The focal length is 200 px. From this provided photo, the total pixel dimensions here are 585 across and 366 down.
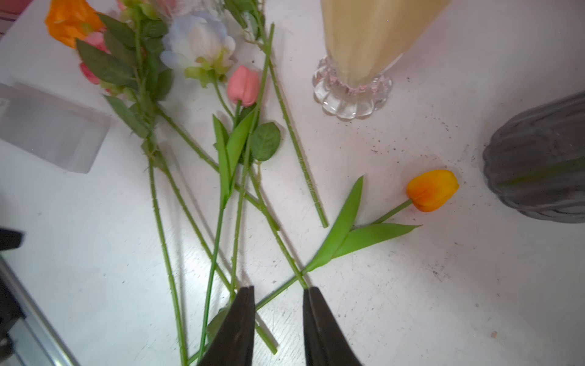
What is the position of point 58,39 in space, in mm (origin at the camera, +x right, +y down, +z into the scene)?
(-313, -186, 285)

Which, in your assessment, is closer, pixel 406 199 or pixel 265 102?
pixel 406 199

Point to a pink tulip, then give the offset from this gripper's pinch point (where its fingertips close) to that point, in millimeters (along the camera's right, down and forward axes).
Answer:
(243, 85), offset (-47, -158, 148)

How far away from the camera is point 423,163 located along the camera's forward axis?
23.3 cm

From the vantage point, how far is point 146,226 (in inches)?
10.38

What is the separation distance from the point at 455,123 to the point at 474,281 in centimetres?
16.1

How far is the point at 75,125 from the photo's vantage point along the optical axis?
0.898 ft

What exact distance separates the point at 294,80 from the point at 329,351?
0.894 feet

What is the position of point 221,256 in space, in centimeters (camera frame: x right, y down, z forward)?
(-7.4, 8.3, 24.6)

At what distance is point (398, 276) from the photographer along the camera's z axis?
0.218 m

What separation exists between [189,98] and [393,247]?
0.313 meters

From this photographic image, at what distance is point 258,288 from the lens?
0.769 feet

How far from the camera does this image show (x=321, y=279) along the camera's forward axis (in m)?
0.227

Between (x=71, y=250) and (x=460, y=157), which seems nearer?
(x=460, y=157)

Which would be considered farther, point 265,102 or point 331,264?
point 265,102

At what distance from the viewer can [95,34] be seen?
25.6cm

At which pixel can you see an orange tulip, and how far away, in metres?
(432, 190), 0.203 metres

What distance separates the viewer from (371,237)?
21.7cm

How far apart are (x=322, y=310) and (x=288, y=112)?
0.757ft
